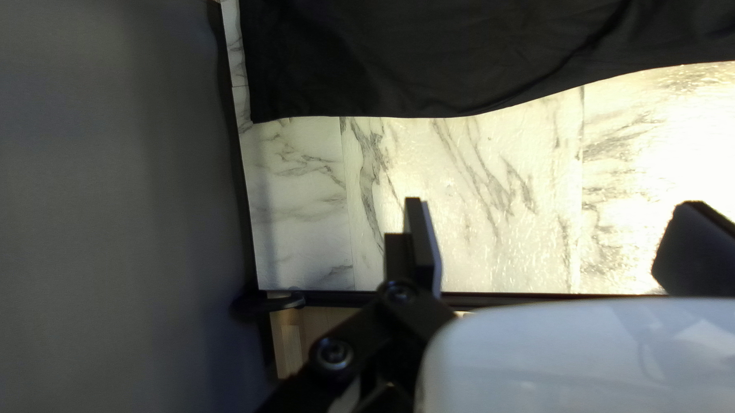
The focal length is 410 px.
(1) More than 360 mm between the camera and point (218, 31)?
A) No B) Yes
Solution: B)
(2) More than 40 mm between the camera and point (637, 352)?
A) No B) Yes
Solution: B)
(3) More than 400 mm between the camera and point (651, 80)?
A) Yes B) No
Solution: A)
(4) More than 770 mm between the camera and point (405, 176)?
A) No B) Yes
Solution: A)
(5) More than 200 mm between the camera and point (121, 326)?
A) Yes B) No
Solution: A)
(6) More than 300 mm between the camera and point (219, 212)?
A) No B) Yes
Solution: B)
